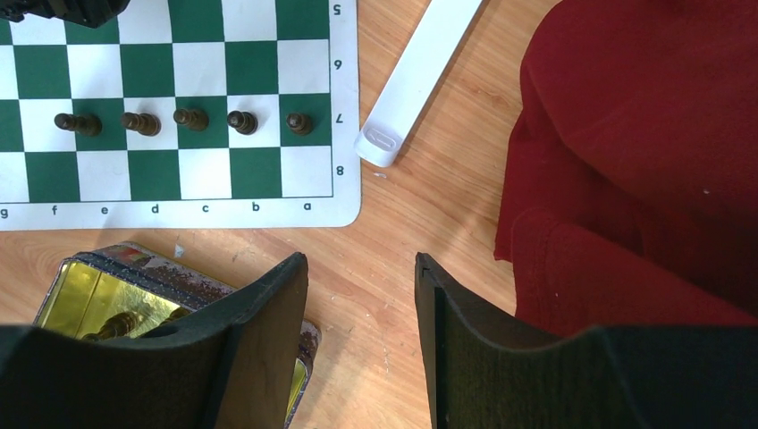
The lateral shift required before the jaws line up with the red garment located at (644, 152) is 107 mm to the right.
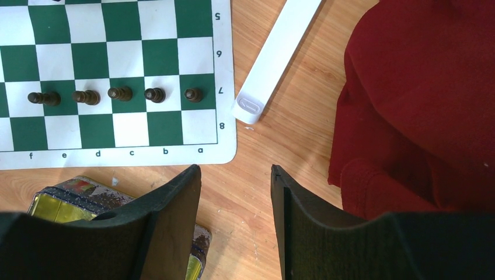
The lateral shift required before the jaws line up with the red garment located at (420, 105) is 110 mm to the right.
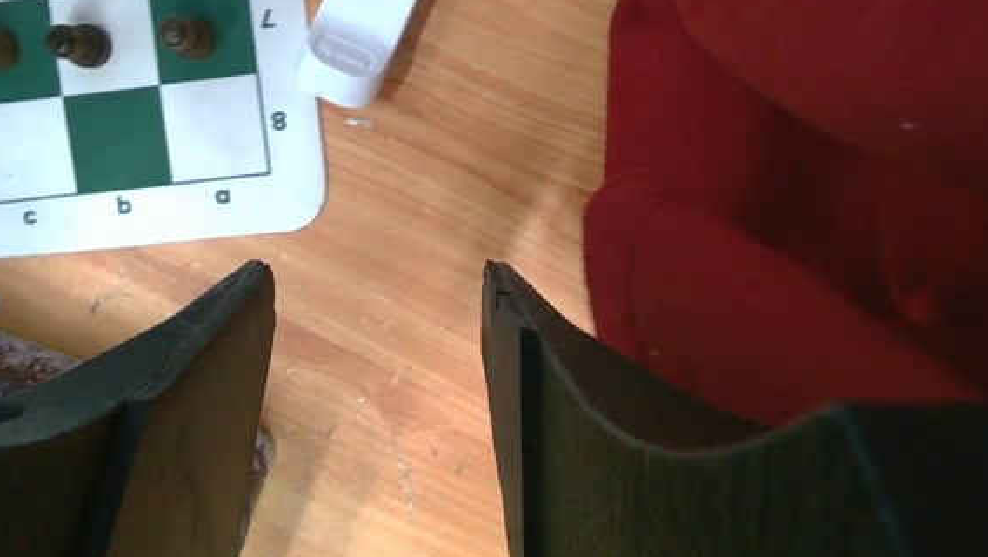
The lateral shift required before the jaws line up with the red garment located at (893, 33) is 77 mm to the right.
